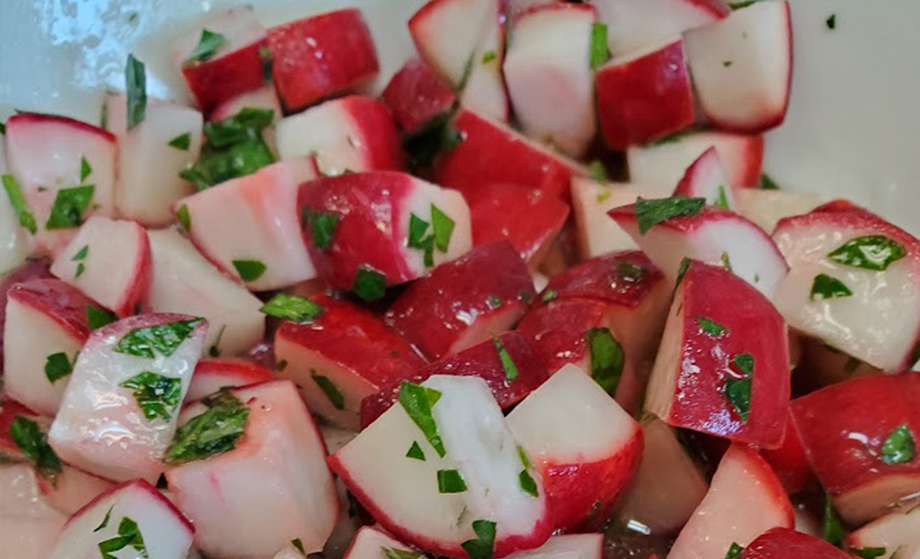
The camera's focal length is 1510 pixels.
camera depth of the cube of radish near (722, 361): 18.6 cm.
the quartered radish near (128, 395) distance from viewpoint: 19.2 cm.
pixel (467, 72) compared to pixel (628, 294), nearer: Pixel (628, 294).
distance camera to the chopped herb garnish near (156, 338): 19.6 cm.
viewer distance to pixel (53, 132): 21.8 cm.
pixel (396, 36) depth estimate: 24.4 cm.
